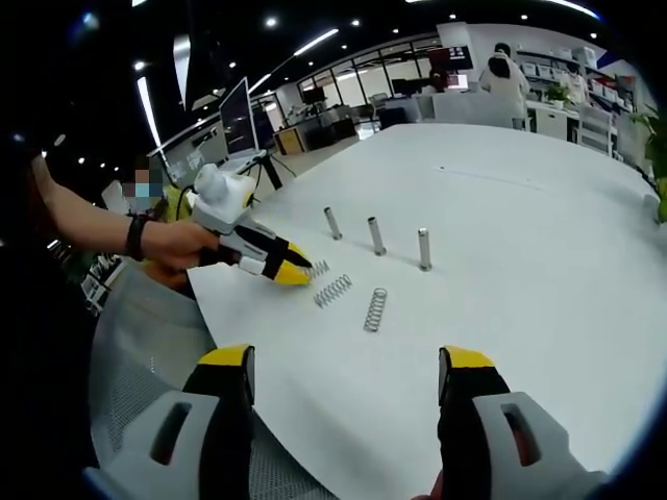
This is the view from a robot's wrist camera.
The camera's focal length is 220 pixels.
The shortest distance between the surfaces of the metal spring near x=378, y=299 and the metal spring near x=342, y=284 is 3.9 cm.
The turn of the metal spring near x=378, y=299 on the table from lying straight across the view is 70 degrees.
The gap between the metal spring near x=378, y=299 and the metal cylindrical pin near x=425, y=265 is 5.5 cm.
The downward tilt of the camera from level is 36 degrees.
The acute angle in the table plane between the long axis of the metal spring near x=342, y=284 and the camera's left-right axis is 33 degrees.
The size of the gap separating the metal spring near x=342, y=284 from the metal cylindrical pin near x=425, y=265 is 9.2 cm.
